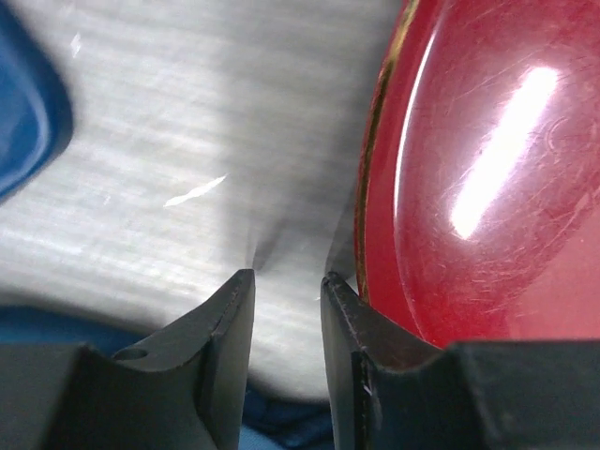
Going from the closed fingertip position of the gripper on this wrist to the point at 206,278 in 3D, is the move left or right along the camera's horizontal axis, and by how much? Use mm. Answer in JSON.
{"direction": "left", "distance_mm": 31}

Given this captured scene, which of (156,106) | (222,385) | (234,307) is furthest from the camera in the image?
(156,106)

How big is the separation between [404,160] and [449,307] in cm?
5.5

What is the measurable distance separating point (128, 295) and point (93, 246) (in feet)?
0.086

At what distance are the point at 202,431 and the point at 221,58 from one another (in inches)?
3.75

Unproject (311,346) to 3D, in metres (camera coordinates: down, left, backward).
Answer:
(0.051, -0.005, -0.170)

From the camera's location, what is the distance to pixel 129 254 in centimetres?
15.9

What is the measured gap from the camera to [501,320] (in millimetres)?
141

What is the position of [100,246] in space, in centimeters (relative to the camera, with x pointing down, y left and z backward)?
(0.8, 7.9, -15.9)

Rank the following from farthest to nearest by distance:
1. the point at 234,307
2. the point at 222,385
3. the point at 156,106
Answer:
1. the point at 156,106
2. the point at 234,307
3. the point at 222,385

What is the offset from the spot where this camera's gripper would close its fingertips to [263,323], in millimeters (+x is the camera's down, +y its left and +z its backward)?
(21, 9, -18)

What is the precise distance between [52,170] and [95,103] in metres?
0.034

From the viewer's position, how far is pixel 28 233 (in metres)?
0.162

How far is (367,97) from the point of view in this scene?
114 mm

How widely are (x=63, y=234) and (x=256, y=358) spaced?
95 millimetres

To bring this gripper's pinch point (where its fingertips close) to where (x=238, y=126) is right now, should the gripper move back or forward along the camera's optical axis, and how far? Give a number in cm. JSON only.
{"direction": "back", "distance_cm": 2.5}

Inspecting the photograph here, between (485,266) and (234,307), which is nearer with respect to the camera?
(234,307)

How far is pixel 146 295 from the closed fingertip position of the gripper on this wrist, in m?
0.063

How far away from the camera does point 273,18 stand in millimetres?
107

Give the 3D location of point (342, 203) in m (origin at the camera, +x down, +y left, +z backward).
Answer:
(-0.007, -0.014, -0.133)

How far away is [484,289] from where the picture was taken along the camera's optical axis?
13.6 cm

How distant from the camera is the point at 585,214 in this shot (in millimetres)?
121

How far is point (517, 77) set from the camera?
0.347 feet

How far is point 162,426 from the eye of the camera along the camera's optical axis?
5.5 centimetres

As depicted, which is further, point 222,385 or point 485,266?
point 485,266

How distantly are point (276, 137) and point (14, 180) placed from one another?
0.302 ft

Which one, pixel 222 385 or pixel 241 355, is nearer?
pixel 222 385
